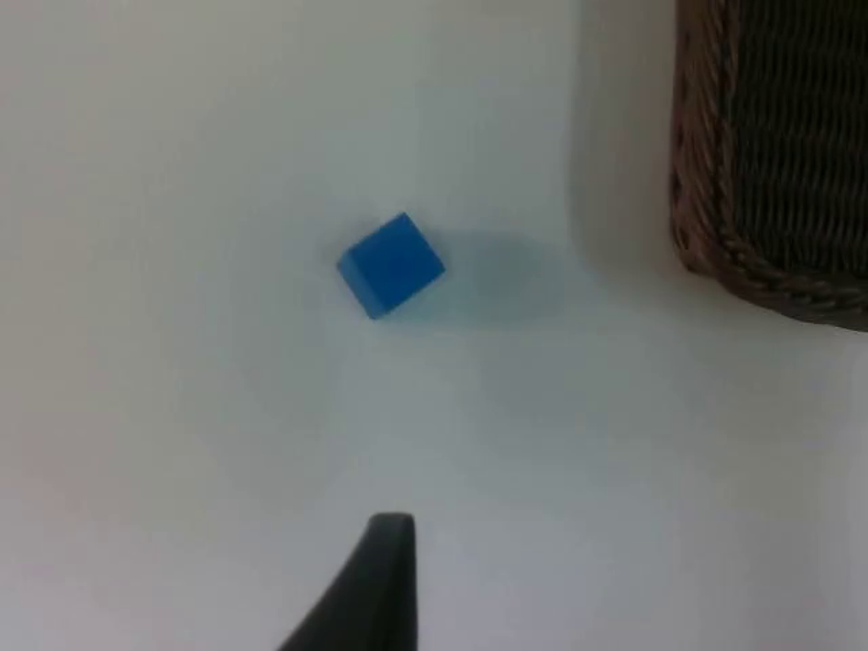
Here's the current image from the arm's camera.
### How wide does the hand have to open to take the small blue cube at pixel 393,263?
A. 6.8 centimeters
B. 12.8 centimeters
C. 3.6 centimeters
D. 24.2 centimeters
C

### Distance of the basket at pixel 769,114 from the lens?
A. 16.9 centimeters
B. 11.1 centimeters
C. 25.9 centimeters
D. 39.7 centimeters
D

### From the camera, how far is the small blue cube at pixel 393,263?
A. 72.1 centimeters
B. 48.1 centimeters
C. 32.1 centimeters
C

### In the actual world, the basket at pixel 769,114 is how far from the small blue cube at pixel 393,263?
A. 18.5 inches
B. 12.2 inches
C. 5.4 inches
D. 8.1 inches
D

